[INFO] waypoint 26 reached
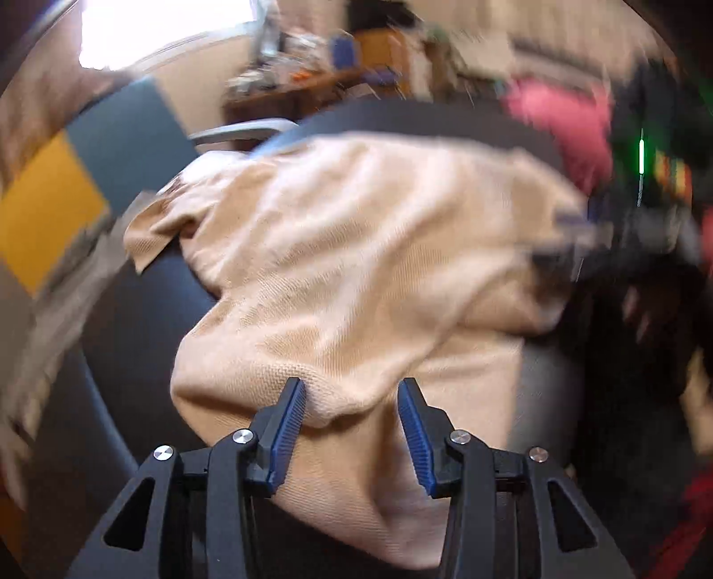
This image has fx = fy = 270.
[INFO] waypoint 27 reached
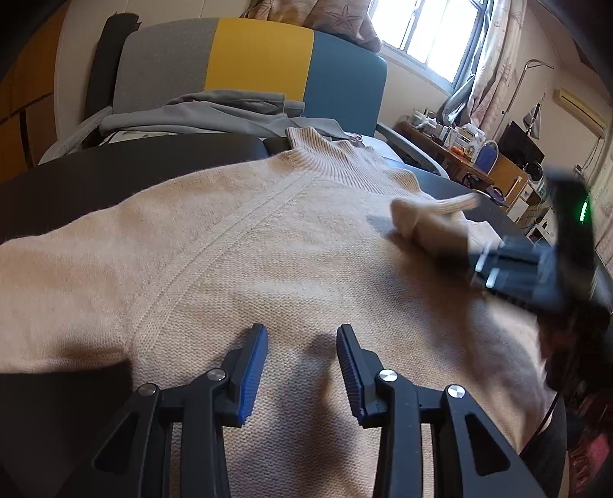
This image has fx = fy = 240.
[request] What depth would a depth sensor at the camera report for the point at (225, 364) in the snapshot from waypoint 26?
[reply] around 13.8 cm
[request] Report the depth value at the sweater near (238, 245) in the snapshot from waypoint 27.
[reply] around 15.8 cm
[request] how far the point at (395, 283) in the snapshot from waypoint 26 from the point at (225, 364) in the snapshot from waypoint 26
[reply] around 10.9 cm
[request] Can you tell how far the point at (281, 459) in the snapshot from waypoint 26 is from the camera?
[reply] around 7.6 cm
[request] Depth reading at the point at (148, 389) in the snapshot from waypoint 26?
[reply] around 18.9 cm
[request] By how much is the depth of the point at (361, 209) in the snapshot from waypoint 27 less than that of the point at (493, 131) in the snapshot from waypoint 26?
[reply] 10.3 cm
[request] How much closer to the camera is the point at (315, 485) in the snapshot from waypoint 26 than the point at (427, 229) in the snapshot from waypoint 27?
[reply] 8.6 cm
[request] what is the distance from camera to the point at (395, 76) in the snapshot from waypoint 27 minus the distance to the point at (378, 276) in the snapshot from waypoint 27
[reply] around 78.9 cm
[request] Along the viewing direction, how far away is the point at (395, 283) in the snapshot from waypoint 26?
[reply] around 16.4 cm
